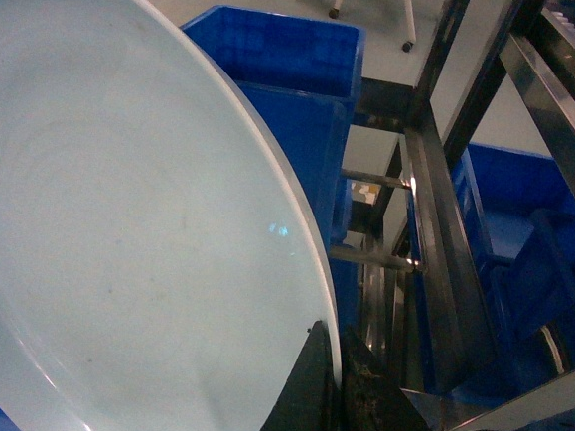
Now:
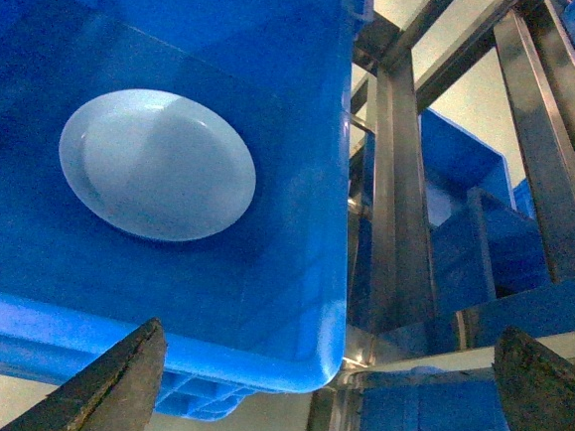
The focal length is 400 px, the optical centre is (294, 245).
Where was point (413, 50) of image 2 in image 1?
[432, 99]
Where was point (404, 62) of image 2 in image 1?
[426, 113]
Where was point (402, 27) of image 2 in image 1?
[414, 84]
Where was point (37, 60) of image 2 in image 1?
hidden
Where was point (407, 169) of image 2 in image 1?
[448, 213]
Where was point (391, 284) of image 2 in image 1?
[454, 336]
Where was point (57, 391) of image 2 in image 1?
on the gripper
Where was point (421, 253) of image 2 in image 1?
[477, 296]
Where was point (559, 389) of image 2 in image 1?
on the gripper
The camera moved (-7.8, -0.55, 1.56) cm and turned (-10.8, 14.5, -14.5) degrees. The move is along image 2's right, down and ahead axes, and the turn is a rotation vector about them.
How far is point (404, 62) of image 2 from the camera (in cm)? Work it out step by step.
Same point in image 1: (426, 113)
Lens distortion: small
With the camera's turn undone = (426, 113) rotated by (10.8, -14.5, 14.5) degrees = (365, 61)
Shift in x = 365 - 404 = -39 px
Pixels from centre = 365 - 294 = 71 px
Depth = (focal length × move right - pixels from centre × move ahead) / shift = (400 × (-7.8) - 71 × 1.56) / (-39) = (-3120 - 110.76) / (-39) = -3230.76 / (-39) = 82.8 cm
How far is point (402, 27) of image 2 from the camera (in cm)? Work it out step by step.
Same point in image 1: (414, 84)
Lens distortion: small
With the camera's turn undone = (414, 84) rotated by (10.8, -14.5, 14.5) degrees = (363, 26)
Shift in x = 363 - 402 = -39 px
Pixels from centre = 363 - 294 = 69 px
Depth = (focal length × move right - pixels from centre × move ahead) / shift = (400 × (-7.8) - 69 × 1.56) / (-39) = (-3120 - 107.64) / (-39) = -3227.64 / (-39) = 82.8 cm
